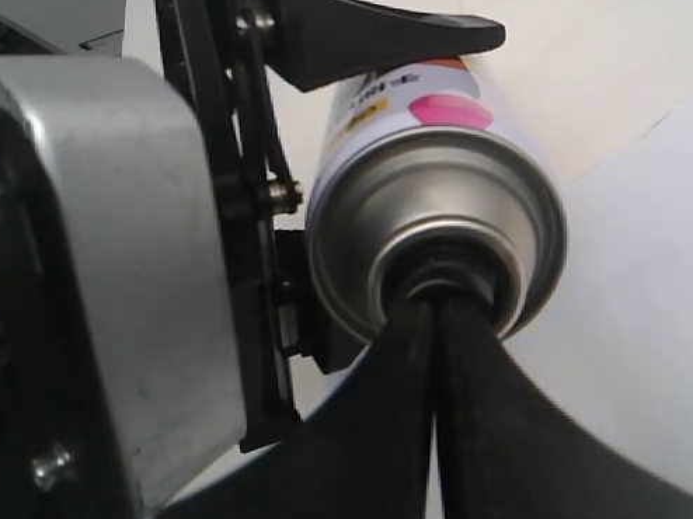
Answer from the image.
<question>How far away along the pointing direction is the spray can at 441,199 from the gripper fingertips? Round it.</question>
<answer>Approx. 2 cm</answer>
